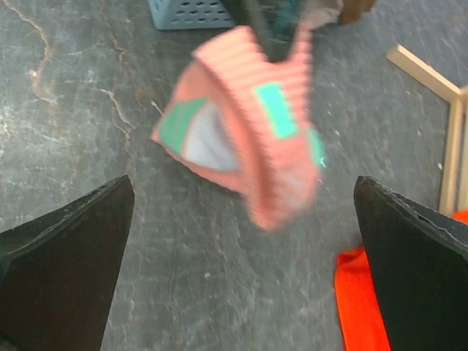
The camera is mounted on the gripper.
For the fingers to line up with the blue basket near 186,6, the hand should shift 56 millimeters to the left.
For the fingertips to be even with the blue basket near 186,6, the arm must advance 245 millimeters.
